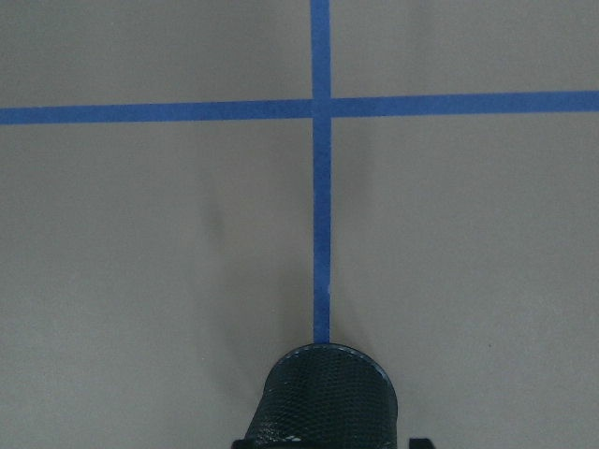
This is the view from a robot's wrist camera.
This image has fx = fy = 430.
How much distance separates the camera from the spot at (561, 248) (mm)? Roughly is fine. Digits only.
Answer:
228
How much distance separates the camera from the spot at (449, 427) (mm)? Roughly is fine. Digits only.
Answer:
259
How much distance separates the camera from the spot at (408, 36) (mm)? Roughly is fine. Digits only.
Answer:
220
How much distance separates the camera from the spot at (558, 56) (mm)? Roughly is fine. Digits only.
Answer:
211
